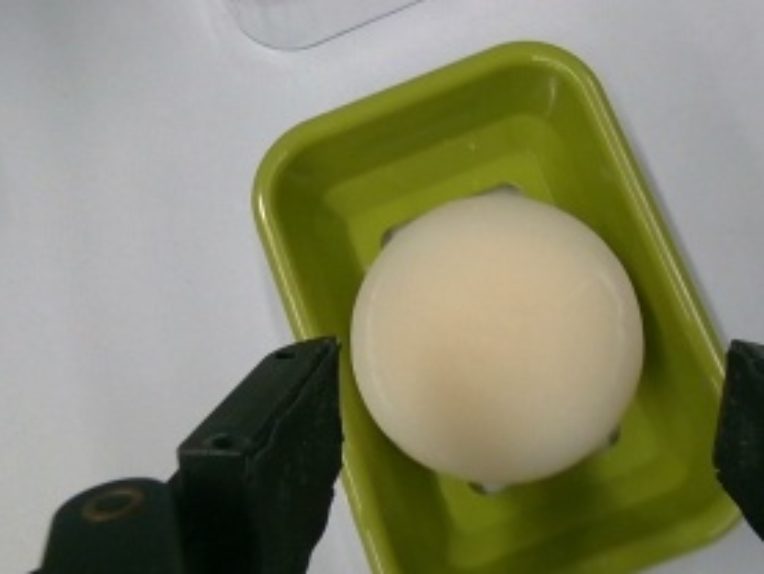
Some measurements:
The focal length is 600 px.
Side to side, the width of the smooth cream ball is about six centimetres.
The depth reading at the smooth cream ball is thirteen centimetres.
